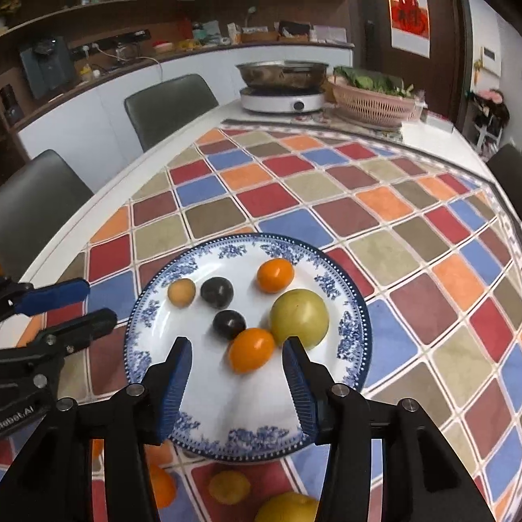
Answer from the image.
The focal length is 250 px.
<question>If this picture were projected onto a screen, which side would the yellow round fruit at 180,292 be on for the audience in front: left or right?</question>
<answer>left</answer>
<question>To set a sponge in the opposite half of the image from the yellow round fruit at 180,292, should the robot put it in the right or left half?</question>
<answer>right</answer>
